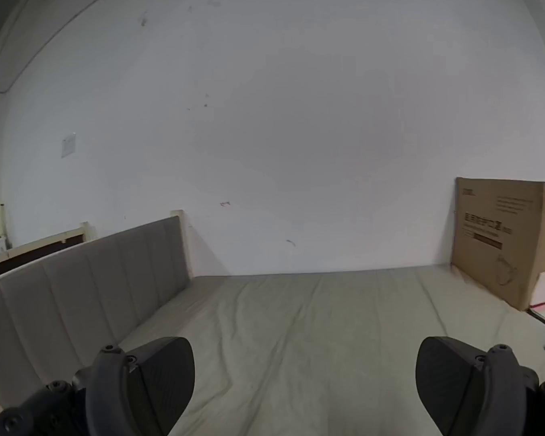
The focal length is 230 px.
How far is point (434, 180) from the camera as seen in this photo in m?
0.992

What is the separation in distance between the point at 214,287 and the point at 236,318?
339 millimetres

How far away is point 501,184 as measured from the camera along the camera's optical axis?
2.025ft

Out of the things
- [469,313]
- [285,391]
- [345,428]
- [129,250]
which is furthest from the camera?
[129,250]

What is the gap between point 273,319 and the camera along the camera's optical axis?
0.744m

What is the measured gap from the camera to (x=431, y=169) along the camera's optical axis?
3.236 feet

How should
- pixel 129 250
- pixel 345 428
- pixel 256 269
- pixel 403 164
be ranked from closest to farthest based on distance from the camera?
pixel 345 428, pixel 129 250, pixel 403 164, pixel 256 269

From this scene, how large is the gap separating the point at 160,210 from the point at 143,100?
70.4 centimetres

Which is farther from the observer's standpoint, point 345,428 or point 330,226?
point 330,226

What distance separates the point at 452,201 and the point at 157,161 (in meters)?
1.669

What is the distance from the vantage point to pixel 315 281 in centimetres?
102.8

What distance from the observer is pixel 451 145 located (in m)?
0.941

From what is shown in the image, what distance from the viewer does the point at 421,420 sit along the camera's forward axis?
0.256 meters

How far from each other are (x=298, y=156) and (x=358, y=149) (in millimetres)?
297

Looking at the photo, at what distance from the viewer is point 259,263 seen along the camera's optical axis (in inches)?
47.04

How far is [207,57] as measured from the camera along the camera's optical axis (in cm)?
108.9

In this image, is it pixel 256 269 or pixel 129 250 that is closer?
pixel 129 250

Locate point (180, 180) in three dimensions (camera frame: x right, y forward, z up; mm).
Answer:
(-507, 1200, 211)

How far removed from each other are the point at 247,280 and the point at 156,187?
742 mm

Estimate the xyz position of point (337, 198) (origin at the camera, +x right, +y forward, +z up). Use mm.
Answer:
(316, 1088, 100)

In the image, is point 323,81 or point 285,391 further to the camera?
point 323,81

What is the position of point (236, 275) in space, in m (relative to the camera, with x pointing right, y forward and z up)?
(-0.202, 1.208, -0.305)

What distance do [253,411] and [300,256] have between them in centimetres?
83.7
